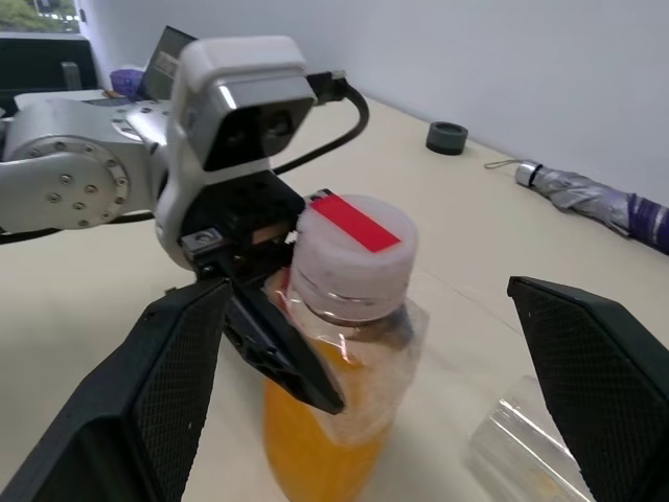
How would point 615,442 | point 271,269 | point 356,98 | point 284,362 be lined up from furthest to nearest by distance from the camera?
point 356,98 > point 271,269 > point 284,362 > point 615,442

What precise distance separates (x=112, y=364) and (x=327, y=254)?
75 millimetres

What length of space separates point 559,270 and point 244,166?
1.270 feet

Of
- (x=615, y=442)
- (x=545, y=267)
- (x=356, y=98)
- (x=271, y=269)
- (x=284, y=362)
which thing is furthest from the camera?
(x=545, y=267)

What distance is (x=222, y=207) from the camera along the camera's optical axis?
0.563 feet

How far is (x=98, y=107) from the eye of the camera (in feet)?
0.733

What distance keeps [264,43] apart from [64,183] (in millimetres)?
124

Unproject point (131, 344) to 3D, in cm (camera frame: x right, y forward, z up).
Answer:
(-3.2, 6.8, -1.5)

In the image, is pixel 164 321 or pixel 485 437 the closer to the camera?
pixel 164 321

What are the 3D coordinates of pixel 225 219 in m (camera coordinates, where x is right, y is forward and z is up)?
(-0.042, 0.169, 0.014)

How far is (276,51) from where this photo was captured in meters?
0.150

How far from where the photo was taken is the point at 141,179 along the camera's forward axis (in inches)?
8.62

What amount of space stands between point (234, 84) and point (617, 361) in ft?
0.430

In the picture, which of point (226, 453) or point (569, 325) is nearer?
point (569, 325)

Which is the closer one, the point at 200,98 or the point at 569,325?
the point at 569,325

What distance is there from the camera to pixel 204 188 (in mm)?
178

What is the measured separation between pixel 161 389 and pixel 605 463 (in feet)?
0.242

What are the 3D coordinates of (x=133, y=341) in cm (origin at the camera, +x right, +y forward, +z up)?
(-3.2, 6.9, -1.5)

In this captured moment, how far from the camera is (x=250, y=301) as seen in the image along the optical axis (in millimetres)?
154

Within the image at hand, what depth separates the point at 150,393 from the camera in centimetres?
6.1

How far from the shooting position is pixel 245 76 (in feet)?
0.467

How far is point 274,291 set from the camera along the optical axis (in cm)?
16.2
